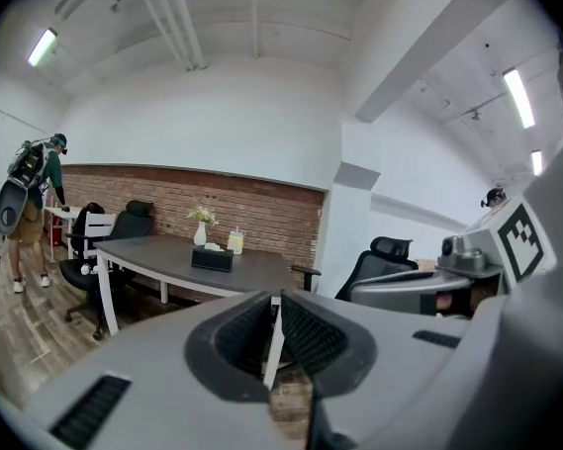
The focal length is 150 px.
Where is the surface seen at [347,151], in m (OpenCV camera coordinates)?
(0.564, -0.615, 1.126)

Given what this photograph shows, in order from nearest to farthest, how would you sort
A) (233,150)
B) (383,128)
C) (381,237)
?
(381,237), (233,150), (383,128)

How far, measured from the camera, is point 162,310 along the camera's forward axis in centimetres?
113.7

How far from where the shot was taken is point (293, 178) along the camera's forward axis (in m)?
1.31

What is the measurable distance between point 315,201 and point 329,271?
69.1 cm

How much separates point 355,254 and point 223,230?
1.27 metres

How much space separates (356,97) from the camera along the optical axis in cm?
106.2

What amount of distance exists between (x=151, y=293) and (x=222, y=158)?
1679mm

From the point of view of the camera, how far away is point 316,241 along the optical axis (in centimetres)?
147.8

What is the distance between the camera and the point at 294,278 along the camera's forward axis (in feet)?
4.64

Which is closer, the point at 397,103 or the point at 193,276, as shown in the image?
the point at 193,276

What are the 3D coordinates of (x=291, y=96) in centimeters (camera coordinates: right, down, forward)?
(11.6, -137.5, 128.7)

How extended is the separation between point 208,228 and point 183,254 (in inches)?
21.30

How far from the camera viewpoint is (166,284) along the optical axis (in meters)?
1.31

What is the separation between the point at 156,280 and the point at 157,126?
5.624 ft

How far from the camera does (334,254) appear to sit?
4.224 feet

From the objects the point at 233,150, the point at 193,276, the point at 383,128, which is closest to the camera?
the point at 193,276

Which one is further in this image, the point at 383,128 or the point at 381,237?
the point at 383,128

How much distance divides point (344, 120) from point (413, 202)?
1225mm

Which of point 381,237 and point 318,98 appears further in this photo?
point 318,98

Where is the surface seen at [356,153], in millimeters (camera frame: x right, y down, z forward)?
(651, -609, 1134)

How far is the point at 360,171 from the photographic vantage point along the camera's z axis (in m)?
1.18

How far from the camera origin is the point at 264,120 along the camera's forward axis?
126.6 centimetres
